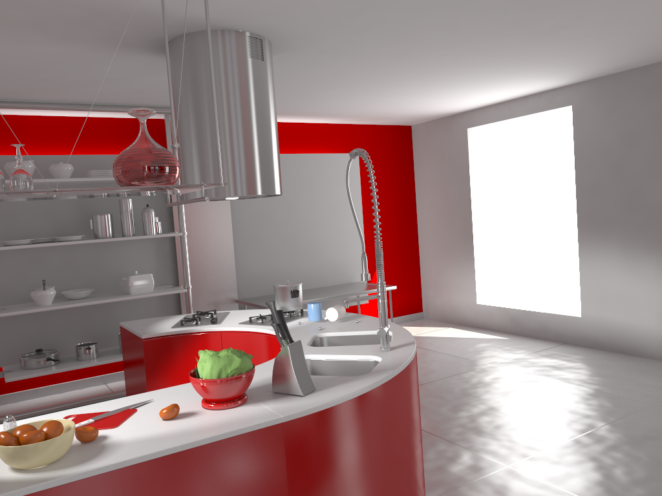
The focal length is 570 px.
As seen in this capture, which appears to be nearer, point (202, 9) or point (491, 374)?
point (202, 9)

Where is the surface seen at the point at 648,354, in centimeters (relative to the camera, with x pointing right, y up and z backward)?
(287, -96, -518)

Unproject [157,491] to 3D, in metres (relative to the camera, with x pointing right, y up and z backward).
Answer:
(-0.49, -0.69, -1.62)

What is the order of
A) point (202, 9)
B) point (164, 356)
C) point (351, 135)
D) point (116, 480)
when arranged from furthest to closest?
point (351, 135) → point (164, 356) → point (202, 9) → point (116, 480)

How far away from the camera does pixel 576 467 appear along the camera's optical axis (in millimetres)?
3200

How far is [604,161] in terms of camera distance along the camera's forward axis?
5.38 m

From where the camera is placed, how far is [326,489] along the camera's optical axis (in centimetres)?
192

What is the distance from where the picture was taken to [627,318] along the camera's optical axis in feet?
17.5

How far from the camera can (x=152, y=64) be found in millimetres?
3873

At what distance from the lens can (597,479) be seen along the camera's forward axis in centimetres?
305

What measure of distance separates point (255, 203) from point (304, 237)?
0.70 meters

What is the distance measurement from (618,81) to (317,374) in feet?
14.0

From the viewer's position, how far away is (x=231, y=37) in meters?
3.29

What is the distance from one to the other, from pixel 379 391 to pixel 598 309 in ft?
13.8

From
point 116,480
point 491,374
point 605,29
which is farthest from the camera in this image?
point 491,374

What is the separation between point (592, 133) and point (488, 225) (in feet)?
6.04

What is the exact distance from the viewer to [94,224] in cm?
490

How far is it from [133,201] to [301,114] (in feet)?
6.57

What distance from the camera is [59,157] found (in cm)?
511

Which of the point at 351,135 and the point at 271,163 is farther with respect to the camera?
the point at 351,135

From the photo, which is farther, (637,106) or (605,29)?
(637,106)

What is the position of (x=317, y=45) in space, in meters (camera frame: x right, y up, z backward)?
(-0.09, 1.31, -3.71)

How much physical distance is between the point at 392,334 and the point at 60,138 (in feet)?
13.3
